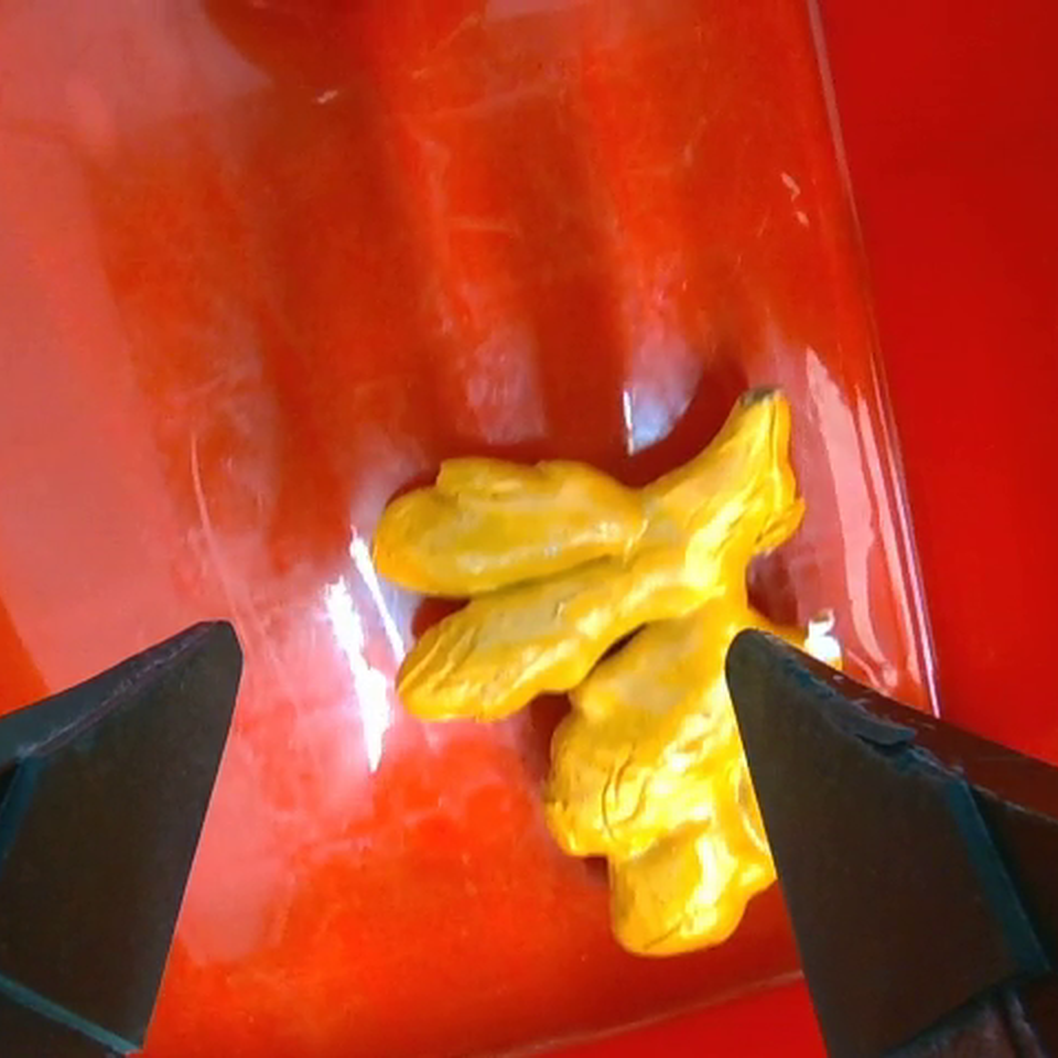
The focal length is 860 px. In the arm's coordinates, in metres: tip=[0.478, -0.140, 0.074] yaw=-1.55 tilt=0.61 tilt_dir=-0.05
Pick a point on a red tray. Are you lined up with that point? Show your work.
Red tray: pixel (155, 281)
Where the gripper would land if lowered vertically: (477, 585)
Error right in the picture ≈ -0.069 m
Error up in the picture ≈ 0.063 m
Picture right, in the arm's axes = (cos(yaw), sin(yaw)) = (cos(-1.55), sin(-1.55)) = (0.021, -1.000)
Picture up, in the arm's axes = (-sin(yaw), cos(yaw)) = (1.000, 0.021)
Move = error right × picture right + error up × picture up = -0.069 × (0.021, -1.000) + 0.063 × (1.000, 0.021) = (0.062, 0.070) m
Goal = tip + move = (0.478, -0.140) + (0.062, 0.070) = (0.540, -0.070) m
Length of the move = √(0.062² + 0.070²) = 0.094 m
Lined up (within 0.02 m)? 0.094 ≥ 0.02, so no
